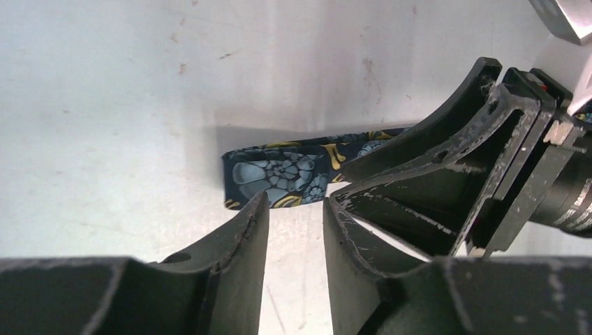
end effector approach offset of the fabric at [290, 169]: 56 millimetres.
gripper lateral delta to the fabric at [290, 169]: Left: 3 millimetres.
